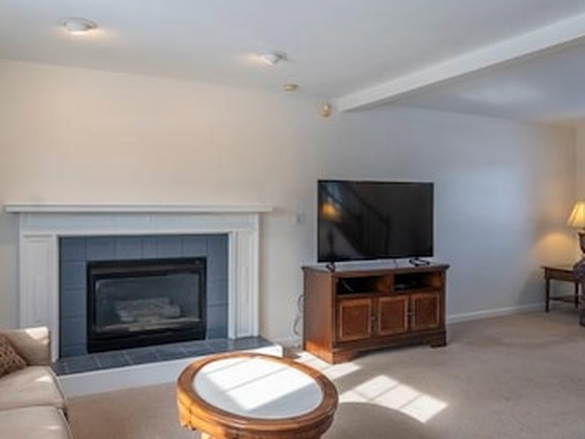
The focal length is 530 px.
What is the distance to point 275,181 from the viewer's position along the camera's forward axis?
475 centimetres

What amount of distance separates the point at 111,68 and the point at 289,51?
145 cm

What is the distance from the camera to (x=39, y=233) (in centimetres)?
383

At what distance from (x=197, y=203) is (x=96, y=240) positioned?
840 millimetres

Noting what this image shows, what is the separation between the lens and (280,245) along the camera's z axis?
4.80 meters

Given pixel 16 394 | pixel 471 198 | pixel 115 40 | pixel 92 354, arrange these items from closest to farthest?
pixel 16 394, pixel 115 40, pixel 92 354, pixel 471 198

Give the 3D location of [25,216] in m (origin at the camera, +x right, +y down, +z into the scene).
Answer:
(-1.91, -0.02, 3.79)

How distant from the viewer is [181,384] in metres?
2.35

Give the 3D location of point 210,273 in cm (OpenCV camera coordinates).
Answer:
(-69, 46, 449)

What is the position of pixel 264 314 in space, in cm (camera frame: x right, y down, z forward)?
(-25, 86, 473)

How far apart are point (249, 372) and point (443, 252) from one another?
3.63 meters

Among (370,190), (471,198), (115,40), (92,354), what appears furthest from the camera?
(471,198)

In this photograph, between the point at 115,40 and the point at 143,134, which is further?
the point at 143,134

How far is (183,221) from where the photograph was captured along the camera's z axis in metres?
4.28

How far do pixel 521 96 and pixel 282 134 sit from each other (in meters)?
2.23

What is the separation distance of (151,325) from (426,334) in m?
2.40

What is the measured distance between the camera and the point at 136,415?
320 centimetres

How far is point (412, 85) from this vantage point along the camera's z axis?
4064 millimetres

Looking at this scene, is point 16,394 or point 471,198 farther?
point 471,198

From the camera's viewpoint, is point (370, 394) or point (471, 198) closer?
point (370, 394)

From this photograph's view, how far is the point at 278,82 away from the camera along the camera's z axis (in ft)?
14.3

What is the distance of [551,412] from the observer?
322 centimetres

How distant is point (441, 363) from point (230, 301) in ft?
5.99
